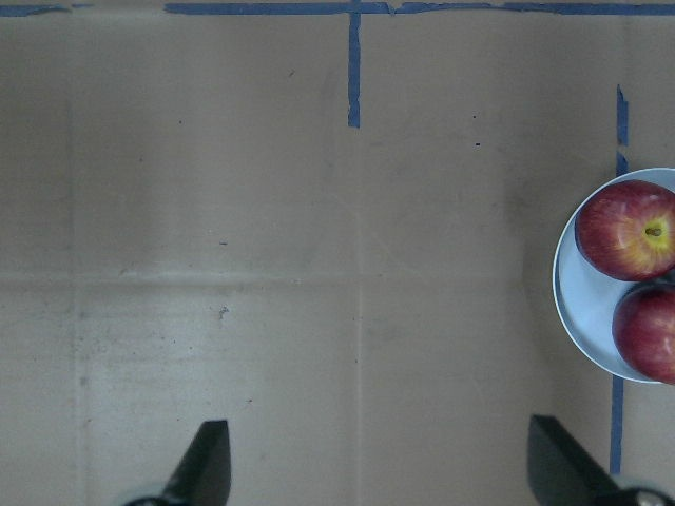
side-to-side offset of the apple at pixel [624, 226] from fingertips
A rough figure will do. The lateral shift required before the jaws line up with the apple at pixel [624, 226] is 8 in right.
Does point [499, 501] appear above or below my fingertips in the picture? In the picture, point [499, 501] is below the fingertips.
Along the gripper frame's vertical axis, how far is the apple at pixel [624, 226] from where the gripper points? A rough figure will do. In the eye-in-hand camera, the up/down gap between the gripper's aim and the apple at pixel [624, 226] is 2 in up.
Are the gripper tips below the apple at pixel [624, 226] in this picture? Yes.
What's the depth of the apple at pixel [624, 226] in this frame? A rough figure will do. The distance between the lens and the apple at pixel [624, 226] is 14 in.
